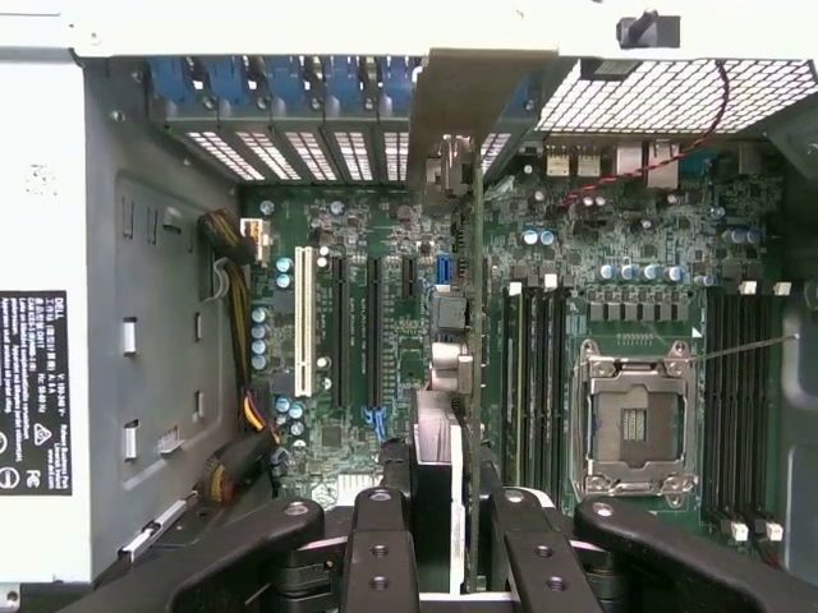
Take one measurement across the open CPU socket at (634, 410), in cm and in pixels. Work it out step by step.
True span ≈ 8.4 cm
Opposite edges: (633, 495), (635, 356)
Span in pixels = √((635 − 633)² + (495 − 356)²) = 139 px
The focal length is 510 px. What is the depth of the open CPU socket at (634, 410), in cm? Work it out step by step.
Depth = focal length × true span ÷ span in pixels = 510 × 8.4 ÷ 139 = 30.8 cm
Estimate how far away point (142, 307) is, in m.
0.190
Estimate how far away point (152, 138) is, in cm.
19.5
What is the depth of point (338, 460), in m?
0.301
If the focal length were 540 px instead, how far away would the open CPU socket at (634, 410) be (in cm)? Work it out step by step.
Depth = focal length × true span ÷ span in pixels = 540 × 8.4 ÷ 139 = 32.6 cm
